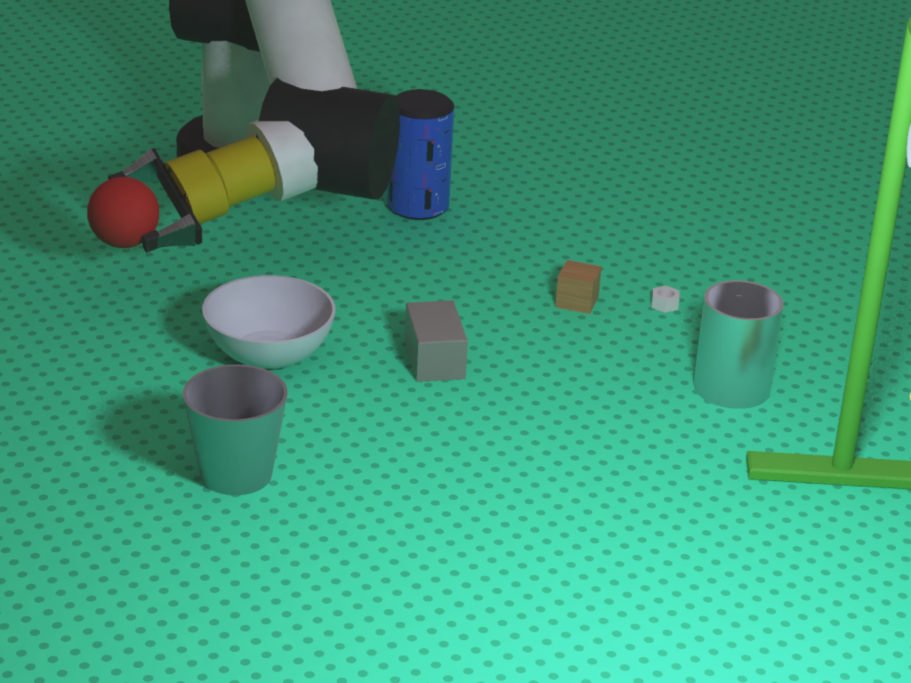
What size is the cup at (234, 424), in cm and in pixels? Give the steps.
True span: about 11.0 cm
Endpoints: (234, 365), (234, 494)
Apparent span = 494 - 365 = 129 px
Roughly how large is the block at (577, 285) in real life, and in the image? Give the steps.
True span: about 4.7 cm
Endpoints: (573, 311), (582, 263)
Apparent span = sqrt((582 - 573)^2 + (311 - 263)^2) = 49 px
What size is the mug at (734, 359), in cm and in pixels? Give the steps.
True span: about 11.7 cm
Endpoints: (728, 407), (746, 281)
Apparent span = sqrt((746 - 728)^2 + (407 - 281)^2) = 127 px
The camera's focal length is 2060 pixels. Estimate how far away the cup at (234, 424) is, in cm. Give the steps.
Depth = focal length * true span / apparent span = 2060 * 11.0 / 129 = 175.7 cm
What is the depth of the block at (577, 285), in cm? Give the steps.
Depth = focal length * true span / apparent span = 2060 * 4.7 / 49 = 197.6 cm
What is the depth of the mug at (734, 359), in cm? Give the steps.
Depth = focal length * true span / apparent span = 2060 * 11.7 / 127 = 189.8 cm
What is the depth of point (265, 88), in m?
2.151
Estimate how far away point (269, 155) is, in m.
1.957
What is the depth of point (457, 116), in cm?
235.3
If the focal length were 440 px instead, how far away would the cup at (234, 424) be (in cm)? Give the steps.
Depth = focal length * true span / apparent span = 440 * 11.0 / 129 = 37.5 cm
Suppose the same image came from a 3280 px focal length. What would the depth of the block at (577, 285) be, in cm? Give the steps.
Depth = focal length * true span / apparent span = 3280 * 4.7 / 49 = 314.6 cm
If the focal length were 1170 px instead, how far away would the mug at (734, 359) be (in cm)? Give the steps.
Depth = focal length * true span / apparent span = 1170 * 11.7 / 127 = 107.8 cm
